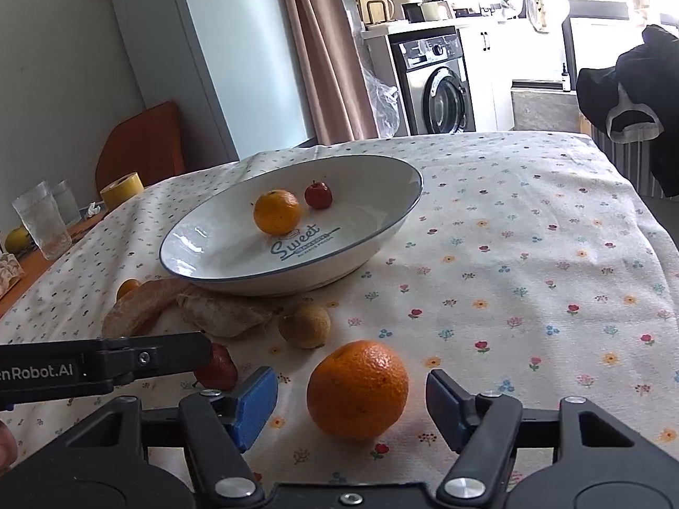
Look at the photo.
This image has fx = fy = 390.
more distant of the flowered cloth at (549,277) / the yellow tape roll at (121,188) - The yellow tape roll.
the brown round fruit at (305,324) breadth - 2.8 cm.
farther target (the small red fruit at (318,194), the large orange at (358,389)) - The small red fruit.
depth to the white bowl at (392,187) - 30.3 cm.
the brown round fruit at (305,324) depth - 20.6 cm.
